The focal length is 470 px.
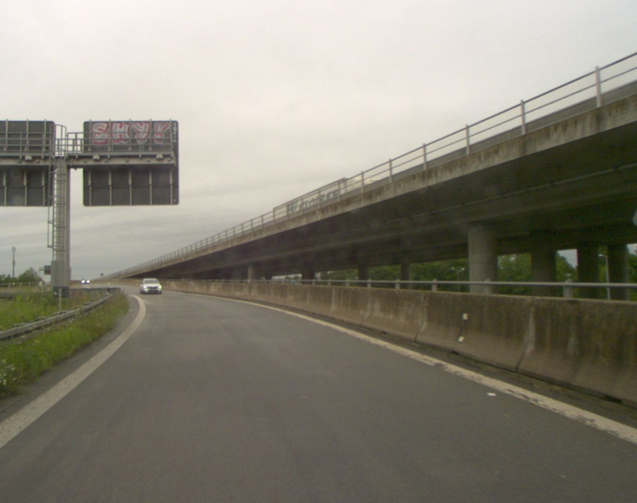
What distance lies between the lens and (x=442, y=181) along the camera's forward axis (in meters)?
19.2

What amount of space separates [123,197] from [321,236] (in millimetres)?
15896

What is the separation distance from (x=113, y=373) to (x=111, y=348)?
120 inches

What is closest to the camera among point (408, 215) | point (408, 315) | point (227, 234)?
point (408, 315)

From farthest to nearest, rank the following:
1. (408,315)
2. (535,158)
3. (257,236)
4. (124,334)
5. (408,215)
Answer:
(257,236) > (408,215) > (535,158) > (124,334) > (408,315)

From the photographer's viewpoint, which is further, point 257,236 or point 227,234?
point 227,234

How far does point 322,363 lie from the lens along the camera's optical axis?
9111mm

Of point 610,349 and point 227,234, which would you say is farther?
point 227,234

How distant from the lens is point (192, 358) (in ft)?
29.5

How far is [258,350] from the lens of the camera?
10.4 m

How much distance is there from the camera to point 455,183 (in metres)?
18.6

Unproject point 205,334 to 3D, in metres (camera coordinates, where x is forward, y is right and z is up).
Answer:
(12.90, -3.27, -2.36)

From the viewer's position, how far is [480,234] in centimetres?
2303

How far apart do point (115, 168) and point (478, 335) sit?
63.7ft

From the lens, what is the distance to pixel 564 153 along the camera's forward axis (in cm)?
1496

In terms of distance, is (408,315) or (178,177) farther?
(178,177)

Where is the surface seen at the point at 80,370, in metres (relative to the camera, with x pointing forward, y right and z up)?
(7.98, -4.43, -2.20)

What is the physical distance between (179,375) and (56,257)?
1619cm

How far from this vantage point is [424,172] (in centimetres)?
2260

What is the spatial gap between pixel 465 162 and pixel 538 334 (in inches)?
513

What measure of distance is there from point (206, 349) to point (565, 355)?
7011 mm

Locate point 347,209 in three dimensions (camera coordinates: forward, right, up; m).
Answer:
(25.40, 1.22, 2.16)

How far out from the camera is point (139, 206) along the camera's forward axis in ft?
73.4
